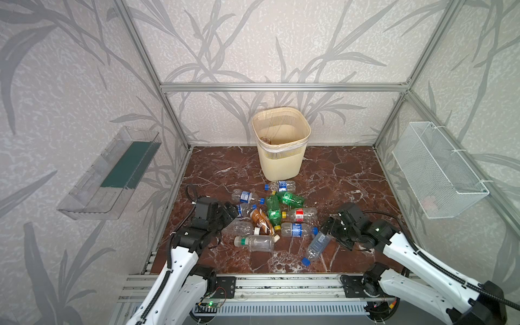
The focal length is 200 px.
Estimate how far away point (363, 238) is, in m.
0.56
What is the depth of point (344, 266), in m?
0.81
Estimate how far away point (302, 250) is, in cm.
84.4
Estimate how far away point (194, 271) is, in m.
0.66
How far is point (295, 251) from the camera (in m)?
0.84
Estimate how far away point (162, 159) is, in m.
1.04
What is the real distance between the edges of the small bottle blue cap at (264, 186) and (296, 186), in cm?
16.5
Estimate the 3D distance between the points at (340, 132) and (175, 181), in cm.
101.9
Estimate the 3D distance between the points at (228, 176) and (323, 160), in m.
0.55
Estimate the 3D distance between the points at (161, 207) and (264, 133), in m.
0.65
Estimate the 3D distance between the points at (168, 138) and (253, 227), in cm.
68.0
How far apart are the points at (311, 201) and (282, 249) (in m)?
0.28
